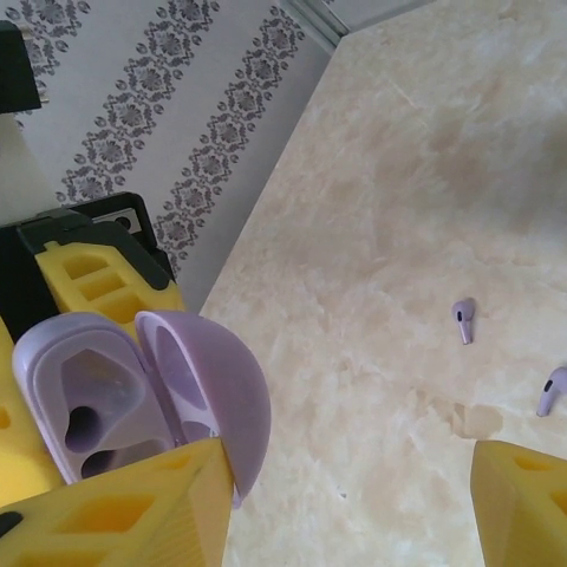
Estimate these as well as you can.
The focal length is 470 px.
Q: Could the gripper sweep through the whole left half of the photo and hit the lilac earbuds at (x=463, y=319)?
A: no
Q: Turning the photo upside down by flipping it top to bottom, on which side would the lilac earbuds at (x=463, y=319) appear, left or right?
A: right
